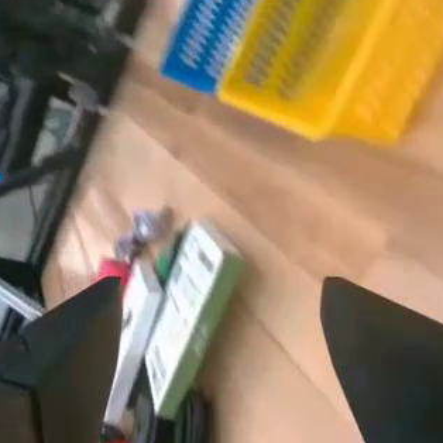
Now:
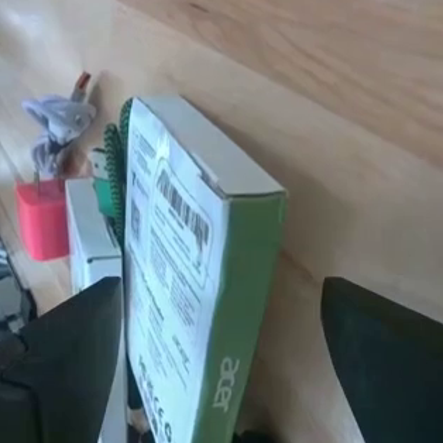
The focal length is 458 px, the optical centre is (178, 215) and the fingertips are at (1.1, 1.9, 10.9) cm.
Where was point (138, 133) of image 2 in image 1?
[192, 234]
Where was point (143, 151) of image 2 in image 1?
[193, 241]
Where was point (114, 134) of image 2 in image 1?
[179, 235]
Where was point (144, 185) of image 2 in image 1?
[189, 255]
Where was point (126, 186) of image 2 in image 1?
[176, 259]
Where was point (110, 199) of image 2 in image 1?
[164, 267]
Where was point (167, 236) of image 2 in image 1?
[195, 275]
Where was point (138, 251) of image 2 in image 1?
[175, 289]
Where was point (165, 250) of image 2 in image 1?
[193, 282]
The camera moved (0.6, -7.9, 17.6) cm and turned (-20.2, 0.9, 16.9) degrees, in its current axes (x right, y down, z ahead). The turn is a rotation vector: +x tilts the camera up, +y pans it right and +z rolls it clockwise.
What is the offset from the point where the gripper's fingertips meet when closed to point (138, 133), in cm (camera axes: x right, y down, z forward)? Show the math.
In image 1: (192, 234)
Lens distortion: small
With the camera's turn undone = (192, 234) rotated by (20.2, -0.9, -16.9) degrees = (166, 66)
Disparity in y = 66 - 133 = -67 px
Pixels from centre = 66 - 215 = -149 px
Depth = (focal length × move down - pixels from centre × move ahead) / disparity = (458 × (-7.9) - (-149) × 17.6) / (-67) = (-3618.2 - (-2622.4)) / (-67) = -995.8 / (-67) = 14.9 cm
Right of the camera = (x - centre x) × depth / focal length = (138 - 178) × 14.9 / 458 = -1.3 cm
Down from the camera = (y - centre y) × depth / focal length = (133 - 215) × 14.9 / 458 = -2.7 cm
From the fingertips = (right, down, depth) - fingertips = (-1.3, -2.7, 14.9) - (1.1, 1.9, 10.9) = (-2.4, -4.6, 4.0) cm
Between the fingers? no
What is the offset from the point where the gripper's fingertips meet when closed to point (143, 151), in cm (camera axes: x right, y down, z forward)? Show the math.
In image 1: (193, 241)
Lens distortion: small
With the camera's turn undone = (193, 241) rotated by (20.2, -0.9, -16.9) degrees = (169, 73)
Disparity in y = 73 - 151 = -78 px
Pixels from centre = 73 - 215 = -142 px
Depth = (focal length × move down - pixels from centre × move ahead) / disparity = (458 × (-7.9) - (-142) × 17.6) / (-78) = (-3618.2 - (-2499.2)) / (-78) = -1119 / (-78) = 14.3 cm
Right of the camera = (x - centre x) × depth / focal length = (143 - 178) × 14.3 / 458 = -1.1 cm
Down from the camera = (y - centre y) × depth / focal length = (151 - 215) × 14.3 / 458 = -2.0 cm
From the fingertips = (right, down, depth) - fingertips = (-1.1, -2.0, 14.3) - (1.1, 1.9, 10.9) = (-2.2, -3.9, 3.4) cm
Between the fingers? no
